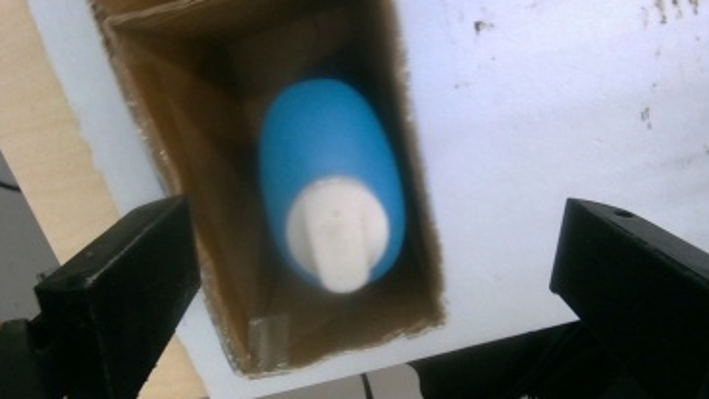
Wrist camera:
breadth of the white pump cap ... 0.03 metres
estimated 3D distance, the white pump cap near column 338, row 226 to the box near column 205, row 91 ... 0.14 metres
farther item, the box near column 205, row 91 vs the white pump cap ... the box
